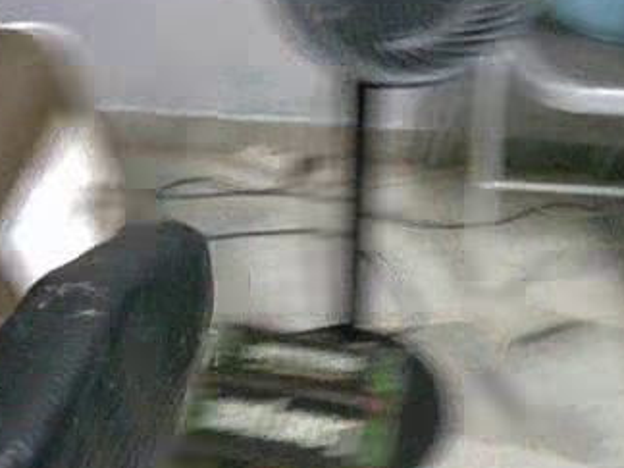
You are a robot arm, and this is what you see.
Checking: how far is the surface at 349,112 from my camera right now? Give it in meters. Reply in plain English.
=> Its depth is about 0.831 meters.
Find the distance between the surface at 201,434 and the camera. Give it in meters. Reply in plain English.
=> I'd say 0.884 meters.
Estimate the true distance between the surface at 54,207 and the surface at 201,434. Give it in meters. Reply in plain English.
=> I get 0.598 meters.
The surface at 546,422 closer than 2 meters to the lens?
=> Yep
I'm wondering how far the surface at 307,413 is from the surface at 349,112. Give it in meters. Reply in plain English.
=> 0.339 meters
Given 0.041 meters, is the surface at 176,343 nearer the camera than that?
=> Nope
